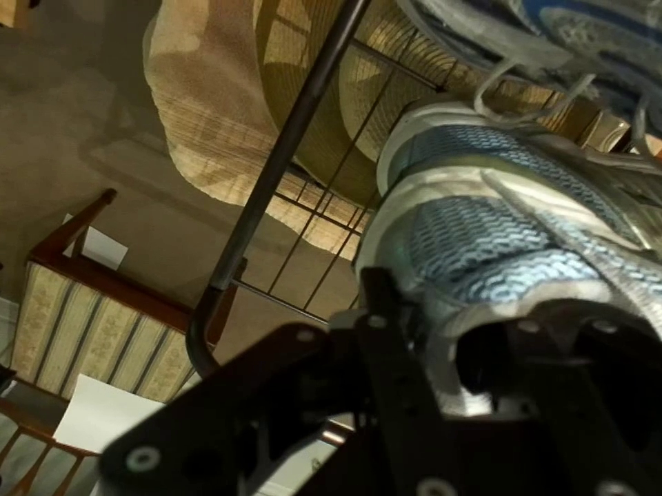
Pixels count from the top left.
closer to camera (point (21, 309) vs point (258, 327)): Point (21, 309)
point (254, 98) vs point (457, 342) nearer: Point (457, 342)
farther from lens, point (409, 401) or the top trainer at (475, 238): The top trainer at (475, 238)
